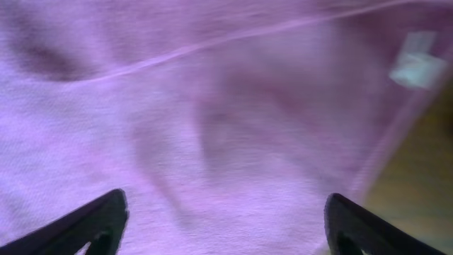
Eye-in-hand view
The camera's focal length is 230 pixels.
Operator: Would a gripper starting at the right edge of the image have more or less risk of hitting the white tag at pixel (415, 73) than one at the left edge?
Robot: more
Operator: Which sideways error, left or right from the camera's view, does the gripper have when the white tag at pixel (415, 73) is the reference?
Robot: left
